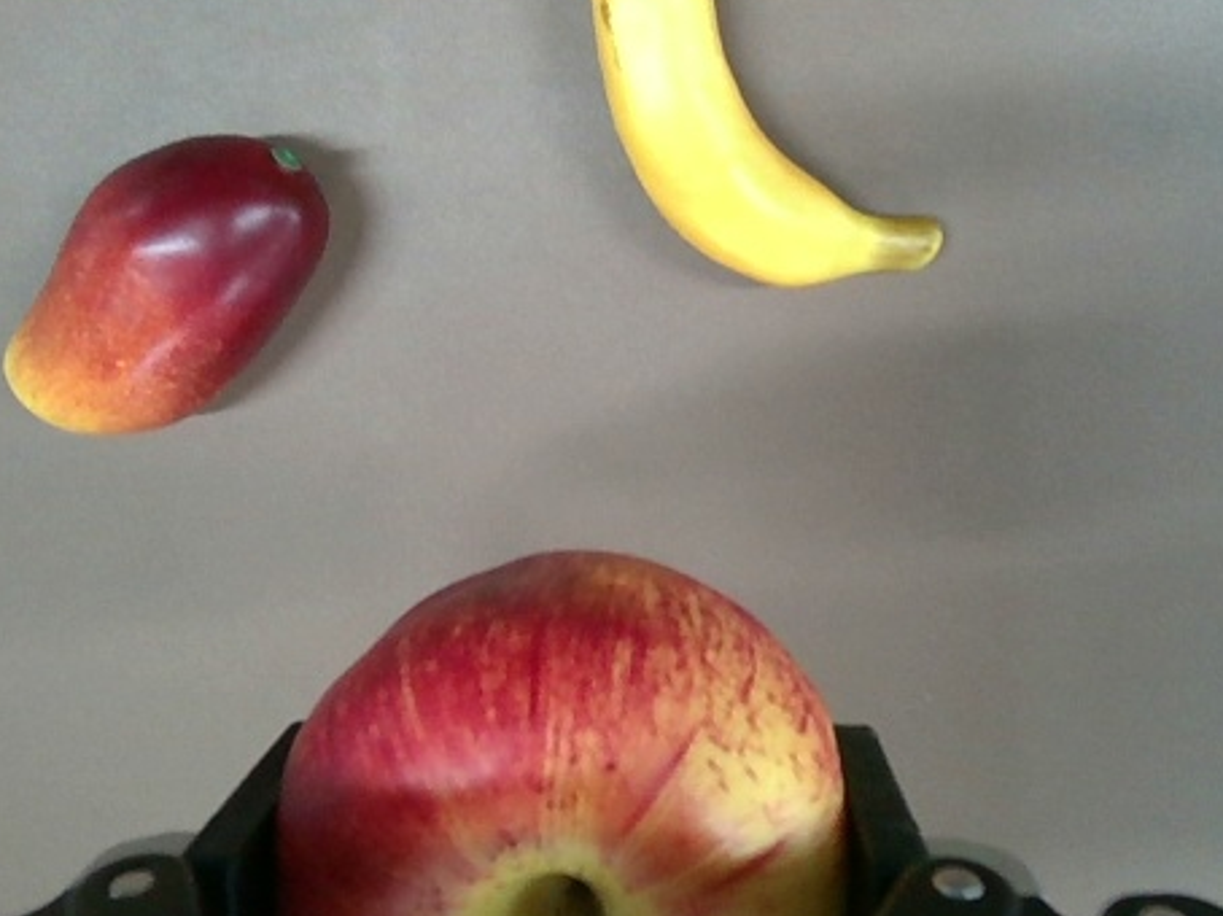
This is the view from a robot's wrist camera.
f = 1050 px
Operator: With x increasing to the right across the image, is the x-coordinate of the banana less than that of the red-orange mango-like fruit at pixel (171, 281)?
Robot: No.
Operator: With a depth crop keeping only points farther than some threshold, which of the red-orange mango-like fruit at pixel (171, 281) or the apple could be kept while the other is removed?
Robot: The red-orange mango-like fruit.
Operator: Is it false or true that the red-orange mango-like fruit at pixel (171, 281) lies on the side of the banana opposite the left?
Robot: False.
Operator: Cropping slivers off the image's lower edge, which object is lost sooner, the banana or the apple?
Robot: The apple.
